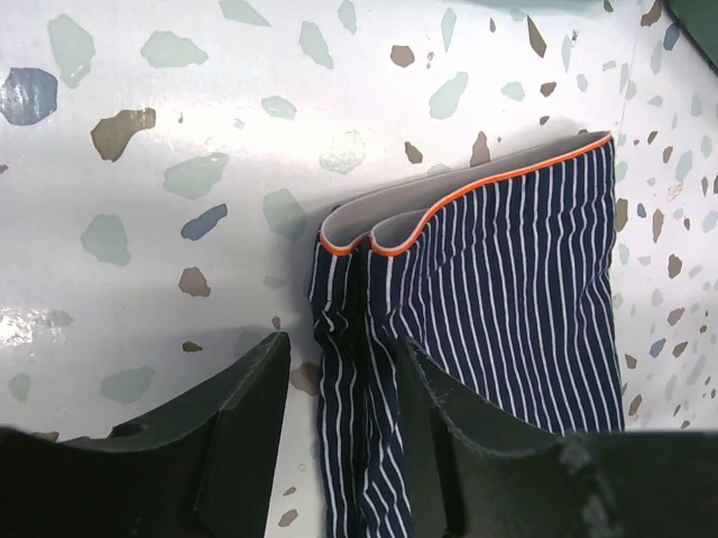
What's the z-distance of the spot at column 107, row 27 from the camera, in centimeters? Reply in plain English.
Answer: The camera sees the spot at column 107, row 27 at a depth of 11.7 centimeters.
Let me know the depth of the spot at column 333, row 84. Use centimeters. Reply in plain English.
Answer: The spot at column 333, row 84 appears at a camera distance of 15.0 centimeters.
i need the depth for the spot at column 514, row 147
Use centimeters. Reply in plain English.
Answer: The range from the camera to the spot at column 514, row 147 is 19.6 centimeters.
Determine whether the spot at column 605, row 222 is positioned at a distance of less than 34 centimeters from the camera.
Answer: yes
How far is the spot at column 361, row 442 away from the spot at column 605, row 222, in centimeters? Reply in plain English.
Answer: A straight line from the spot at column 361, row 442 to the spot at column 605, row 222 would be 15.3 centimeters long.
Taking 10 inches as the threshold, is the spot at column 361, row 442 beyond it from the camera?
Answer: no
